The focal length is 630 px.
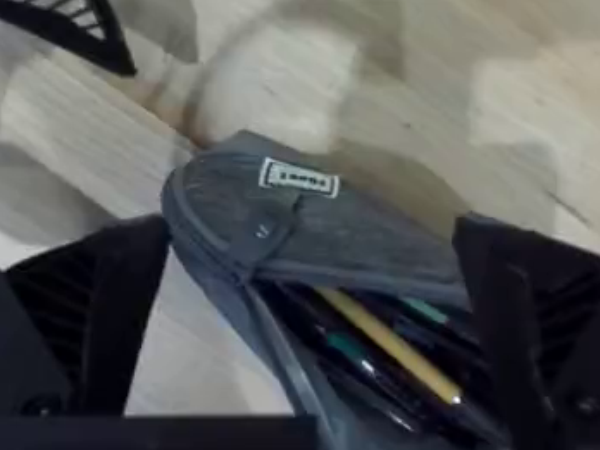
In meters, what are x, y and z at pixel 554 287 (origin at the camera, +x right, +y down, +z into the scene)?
(0.052, 0.013, 0.129)

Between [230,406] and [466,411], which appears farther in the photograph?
[230,406]

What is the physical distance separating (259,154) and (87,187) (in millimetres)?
105

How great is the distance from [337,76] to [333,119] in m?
0.022

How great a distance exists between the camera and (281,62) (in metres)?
0.323

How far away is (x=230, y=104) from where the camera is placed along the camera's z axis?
0.330m

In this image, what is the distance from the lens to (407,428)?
0.338m

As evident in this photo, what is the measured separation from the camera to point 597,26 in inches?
12.06

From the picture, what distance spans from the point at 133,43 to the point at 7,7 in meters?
0.116

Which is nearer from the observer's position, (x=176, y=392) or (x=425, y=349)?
(x=425, y=349)

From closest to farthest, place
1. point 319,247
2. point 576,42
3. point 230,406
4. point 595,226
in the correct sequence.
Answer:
point 319,247
point 576,42
point 595,226
point 230,406

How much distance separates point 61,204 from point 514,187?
9.70 inches

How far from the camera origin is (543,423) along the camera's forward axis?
0.339ft

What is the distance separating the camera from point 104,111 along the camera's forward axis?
33.6 centimetres

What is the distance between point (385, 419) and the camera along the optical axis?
13.03 inches

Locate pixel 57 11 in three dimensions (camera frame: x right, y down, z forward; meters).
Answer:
(-0.087, -0.077, 0.224)

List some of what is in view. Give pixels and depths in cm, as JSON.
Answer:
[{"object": "yellow pen", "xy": [395, 343], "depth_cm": 31.4}, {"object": "open bag", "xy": [300, 223], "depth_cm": 27.4}]

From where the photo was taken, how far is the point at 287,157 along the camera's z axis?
31.5 cm
